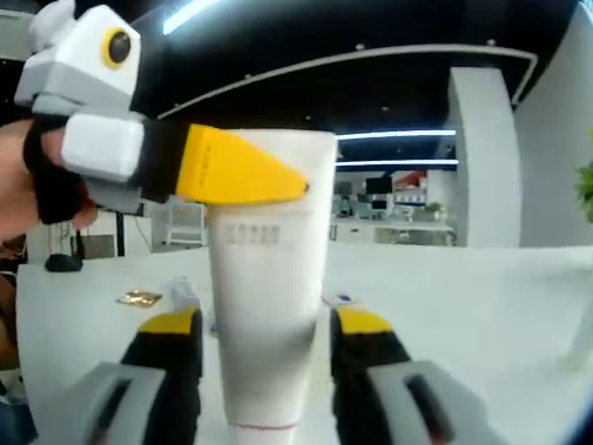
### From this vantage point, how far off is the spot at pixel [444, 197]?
4.50 m.

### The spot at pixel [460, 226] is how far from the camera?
2.42 m.

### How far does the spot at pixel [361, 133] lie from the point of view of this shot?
4.67 m.

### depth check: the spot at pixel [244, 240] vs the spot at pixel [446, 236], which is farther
The spot at pixel [446, 236].

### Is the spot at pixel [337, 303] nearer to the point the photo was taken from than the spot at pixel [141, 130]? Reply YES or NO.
NO.

